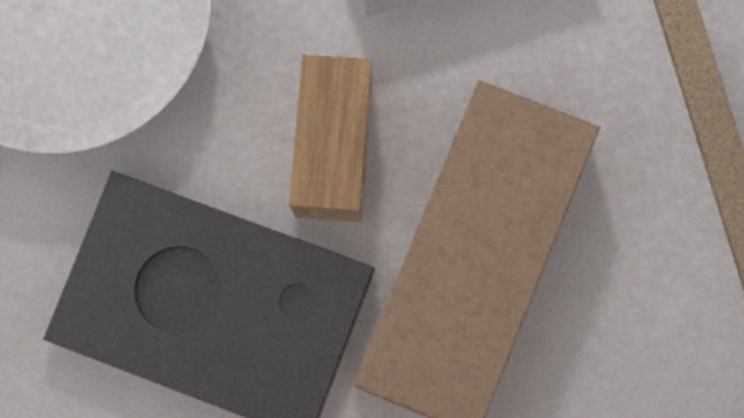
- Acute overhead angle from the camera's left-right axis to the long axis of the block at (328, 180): 86°
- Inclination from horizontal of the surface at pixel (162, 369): 0°
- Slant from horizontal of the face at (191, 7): 49°
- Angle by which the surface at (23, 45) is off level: 0°
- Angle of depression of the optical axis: 80°
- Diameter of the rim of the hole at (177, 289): 1.3 inches
